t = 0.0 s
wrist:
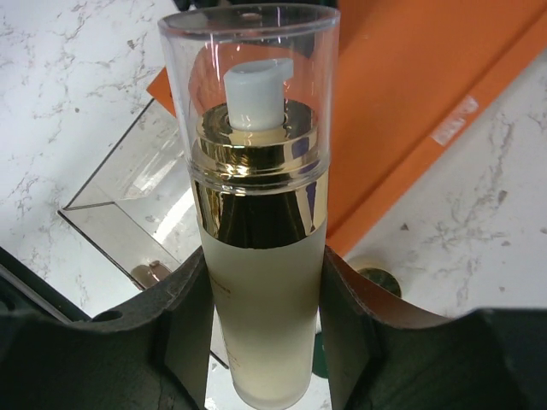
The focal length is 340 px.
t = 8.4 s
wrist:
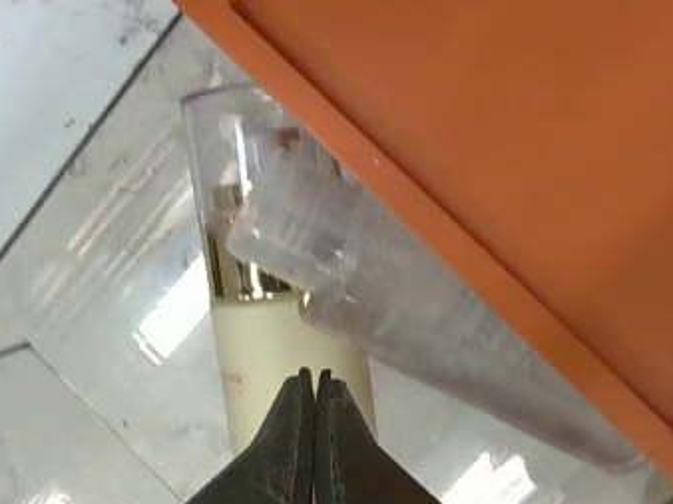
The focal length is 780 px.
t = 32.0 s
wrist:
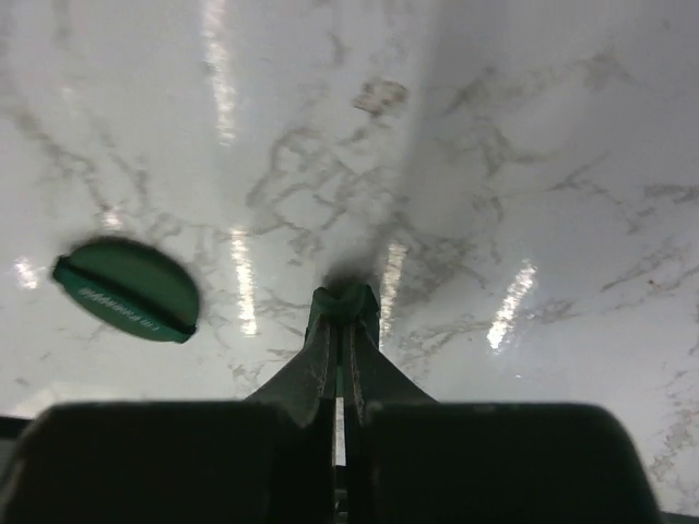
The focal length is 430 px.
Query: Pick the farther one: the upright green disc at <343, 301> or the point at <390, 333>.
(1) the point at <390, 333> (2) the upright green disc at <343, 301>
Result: (1) the point at <390, 333>
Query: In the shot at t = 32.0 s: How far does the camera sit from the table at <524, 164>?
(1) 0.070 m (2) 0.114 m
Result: (2) 0.114 m
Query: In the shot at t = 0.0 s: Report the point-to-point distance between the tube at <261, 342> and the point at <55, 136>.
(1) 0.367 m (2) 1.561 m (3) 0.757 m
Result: (1) 0.367 m
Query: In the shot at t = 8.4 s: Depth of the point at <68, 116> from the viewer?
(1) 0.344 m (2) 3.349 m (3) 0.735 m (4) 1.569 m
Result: (1) 0.344 m
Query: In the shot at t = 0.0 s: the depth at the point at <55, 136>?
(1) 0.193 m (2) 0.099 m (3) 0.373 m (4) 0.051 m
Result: (3) 0.373 m
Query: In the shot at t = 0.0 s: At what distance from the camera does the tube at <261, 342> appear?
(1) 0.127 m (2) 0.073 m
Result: (1) 0.127 m
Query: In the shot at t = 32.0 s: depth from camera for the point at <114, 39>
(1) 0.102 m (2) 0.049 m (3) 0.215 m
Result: (1) 0.102 m
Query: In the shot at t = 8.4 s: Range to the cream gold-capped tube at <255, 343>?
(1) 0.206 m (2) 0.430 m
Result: (1) 0.206 m
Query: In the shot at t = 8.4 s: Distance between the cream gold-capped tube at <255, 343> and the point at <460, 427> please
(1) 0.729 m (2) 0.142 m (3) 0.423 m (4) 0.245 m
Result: (2) 0.142 m
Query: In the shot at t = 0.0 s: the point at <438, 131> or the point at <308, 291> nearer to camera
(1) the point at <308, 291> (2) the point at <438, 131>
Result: (1) the point at <308, 291>
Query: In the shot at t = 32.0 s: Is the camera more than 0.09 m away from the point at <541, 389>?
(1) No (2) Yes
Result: (2) Yes
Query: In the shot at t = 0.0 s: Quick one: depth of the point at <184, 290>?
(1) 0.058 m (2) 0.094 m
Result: (2) 0.094 m
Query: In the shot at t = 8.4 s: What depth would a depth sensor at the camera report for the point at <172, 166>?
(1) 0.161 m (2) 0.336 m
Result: (2) 0.336 m
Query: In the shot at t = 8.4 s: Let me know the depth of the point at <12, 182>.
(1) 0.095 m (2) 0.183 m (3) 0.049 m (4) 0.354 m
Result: (4) 0.354 m
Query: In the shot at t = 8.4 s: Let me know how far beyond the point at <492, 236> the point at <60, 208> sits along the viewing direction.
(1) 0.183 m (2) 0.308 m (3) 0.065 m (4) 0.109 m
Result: (1) 0.183 m
